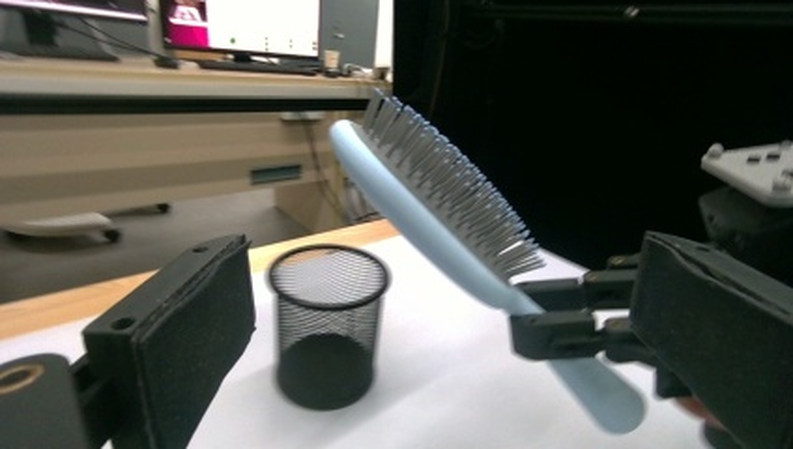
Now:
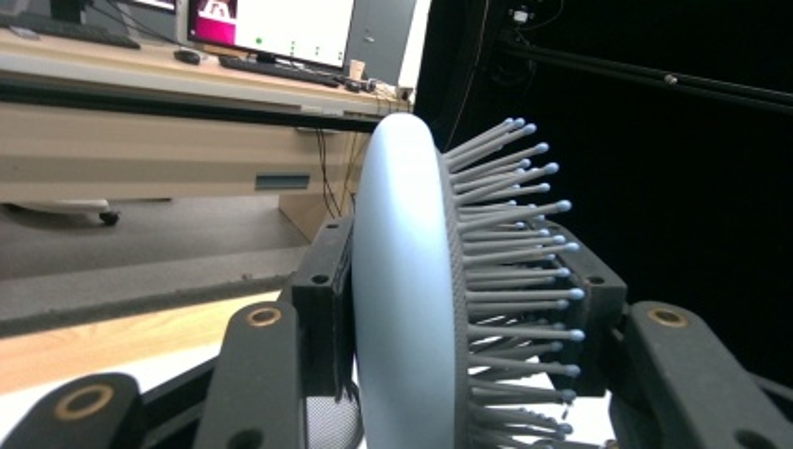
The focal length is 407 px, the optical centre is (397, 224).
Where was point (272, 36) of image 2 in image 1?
[244, 34]
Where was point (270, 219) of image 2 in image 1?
[268, 217]
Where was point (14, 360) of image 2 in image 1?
[70, 305]
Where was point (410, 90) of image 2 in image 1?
[387, 69]
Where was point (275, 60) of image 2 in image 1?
[251, 58]
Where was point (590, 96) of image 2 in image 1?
[558, 45]
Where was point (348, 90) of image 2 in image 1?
[326, 77]
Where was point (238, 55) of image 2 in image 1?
[215, 58]
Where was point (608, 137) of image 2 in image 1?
[581, 81]
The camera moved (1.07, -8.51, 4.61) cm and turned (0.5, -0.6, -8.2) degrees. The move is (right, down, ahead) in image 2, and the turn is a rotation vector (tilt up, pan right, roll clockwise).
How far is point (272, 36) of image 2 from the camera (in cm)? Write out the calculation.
Match in image 1: (244, 34)
Lens distortion: small
Corrected for the turn = (244, 34) rotated by (-0.5, 0.6, 8.2) degrees = (278, 20)
Shift in y = 20 - 36 = -16 px
Pixels from centre = 20 - 224 = -204 px
Depth = (focal length * move down - pixels from centre * move ahead) / shift = (407 * (-8.51) - (-204) * 4.61) / (-16) = (-3463.57 - (-940.44)) / (-16) = -2523.13 / (-16) = 157.7 cm
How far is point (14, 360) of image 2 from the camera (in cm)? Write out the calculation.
Match in image 1: (70, 305)
Lens distortion: small
Corrected for the turn = (70, 305) rotated by (-0.5, 0.6, 8.2) degrees = (68, 261)
Shift in y = 261 - 360 = -99 px
Pixels from centre = 261 - 224 = 37 px
Depth = (focal length * move down - pixels from centre * move ahead) / shift = (407 * (-8.51) - 37 * 4.61) / (-99) = (-3463.57 - 170.57) / (-99) = -3634.14 / (-99) = 36.7 cm
